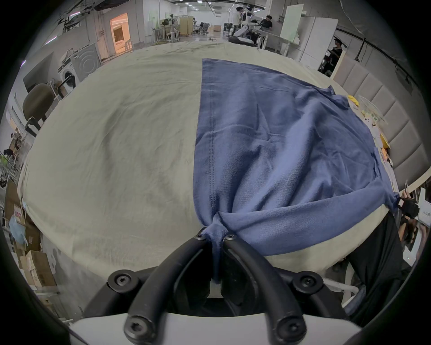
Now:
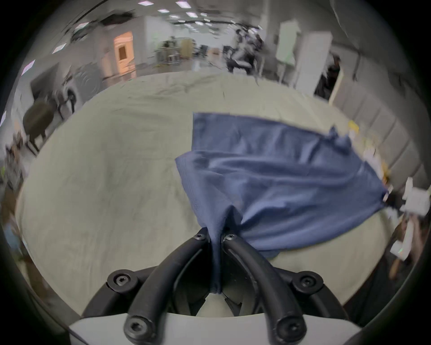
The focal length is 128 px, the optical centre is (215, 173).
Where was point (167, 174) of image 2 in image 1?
[181, 91]
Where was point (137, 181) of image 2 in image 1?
[153, 98]
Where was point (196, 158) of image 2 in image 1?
[208, 77]
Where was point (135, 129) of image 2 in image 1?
[149, 73]
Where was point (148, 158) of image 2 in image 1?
[163, 85]
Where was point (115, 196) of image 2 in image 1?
[131, 110]
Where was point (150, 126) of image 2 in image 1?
[162, 70]
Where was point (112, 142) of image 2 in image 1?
[126, 83]
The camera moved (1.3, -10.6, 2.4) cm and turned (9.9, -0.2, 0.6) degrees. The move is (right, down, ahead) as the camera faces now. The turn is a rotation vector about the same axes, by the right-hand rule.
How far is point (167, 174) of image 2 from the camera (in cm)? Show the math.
In image 1: (181, 91)
Lens distortion: too large to triangulate
Depth: about 18.1 cm
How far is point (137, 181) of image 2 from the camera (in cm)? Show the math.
In image 1: (153, 98)
Lens distortion: too large to triangulate
Depth: about 17.1 cm
